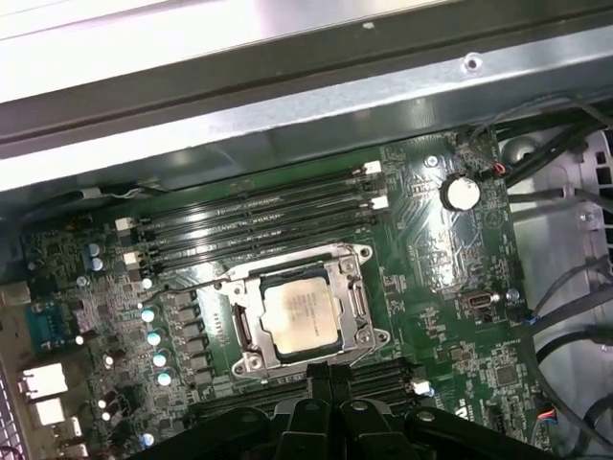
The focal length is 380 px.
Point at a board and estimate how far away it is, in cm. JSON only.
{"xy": [439, 258], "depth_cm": 24.5}
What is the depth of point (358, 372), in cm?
24.5
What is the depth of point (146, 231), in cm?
23.4
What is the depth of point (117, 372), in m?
0.246
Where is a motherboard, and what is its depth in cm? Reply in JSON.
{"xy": [369, 259], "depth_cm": 24.4}
